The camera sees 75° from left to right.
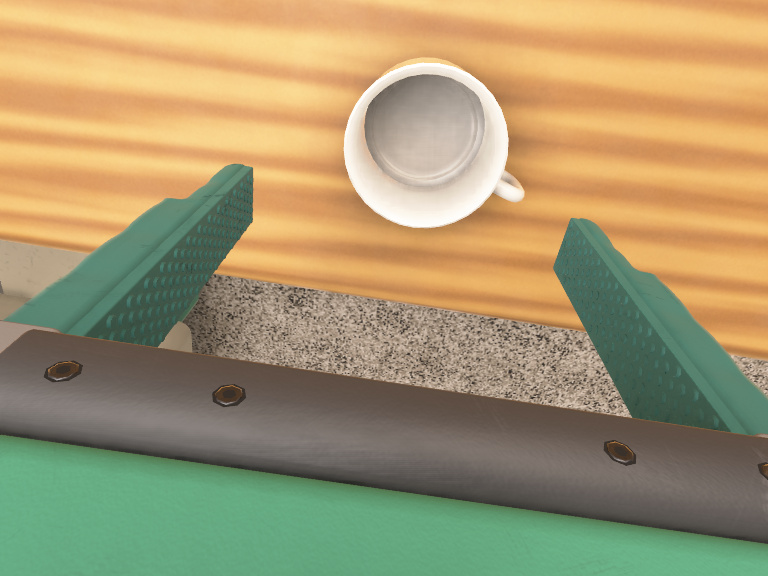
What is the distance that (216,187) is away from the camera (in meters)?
0.171

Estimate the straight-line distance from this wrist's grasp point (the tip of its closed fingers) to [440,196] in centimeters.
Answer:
8.7

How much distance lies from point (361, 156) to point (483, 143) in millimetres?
73

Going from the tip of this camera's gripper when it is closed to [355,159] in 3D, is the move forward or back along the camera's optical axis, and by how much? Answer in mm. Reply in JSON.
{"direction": "forward", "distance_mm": 43}

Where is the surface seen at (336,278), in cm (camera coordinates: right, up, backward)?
(-3.3, 0.7, -34.9)

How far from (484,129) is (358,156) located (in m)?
0.080

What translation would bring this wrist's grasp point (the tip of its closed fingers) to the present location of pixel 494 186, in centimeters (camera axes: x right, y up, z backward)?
(4.5, 2.2, -4.2)

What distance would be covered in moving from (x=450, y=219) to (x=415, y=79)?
85 millimetres

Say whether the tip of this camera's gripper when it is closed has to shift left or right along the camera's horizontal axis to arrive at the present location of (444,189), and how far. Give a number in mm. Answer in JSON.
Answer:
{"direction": "right", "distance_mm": 26}

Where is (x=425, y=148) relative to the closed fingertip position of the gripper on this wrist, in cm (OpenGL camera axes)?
(1.5, 5.5, -9.1)

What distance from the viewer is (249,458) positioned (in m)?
0.064

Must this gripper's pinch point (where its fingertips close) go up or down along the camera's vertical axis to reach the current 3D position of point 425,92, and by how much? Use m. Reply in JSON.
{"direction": "up", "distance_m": 0.082}

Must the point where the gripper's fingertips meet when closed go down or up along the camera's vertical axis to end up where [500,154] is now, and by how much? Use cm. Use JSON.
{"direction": "up", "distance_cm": 3.7}

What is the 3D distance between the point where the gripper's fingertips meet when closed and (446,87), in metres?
0.115

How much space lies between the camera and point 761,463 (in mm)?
77

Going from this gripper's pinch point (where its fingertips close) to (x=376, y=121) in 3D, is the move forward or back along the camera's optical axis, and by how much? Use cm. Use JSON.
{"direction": "forward", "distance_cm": 8.5}

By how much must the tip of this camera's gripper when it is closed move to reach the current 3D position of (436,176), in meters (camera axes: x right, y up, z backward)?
(0.022, 0.040, -0.098)

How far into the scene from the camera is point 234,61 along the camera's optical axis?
0.284 meters

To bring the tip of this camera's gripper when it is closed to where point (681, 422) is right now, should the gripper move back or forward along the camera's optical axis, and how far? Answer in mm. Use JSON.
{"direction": "back", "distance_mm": 91}

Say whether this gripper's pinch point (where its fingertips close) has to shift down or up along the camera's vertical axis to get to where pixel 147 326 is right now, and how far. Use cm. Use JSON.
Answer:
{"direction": "down", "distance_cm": 3.8}
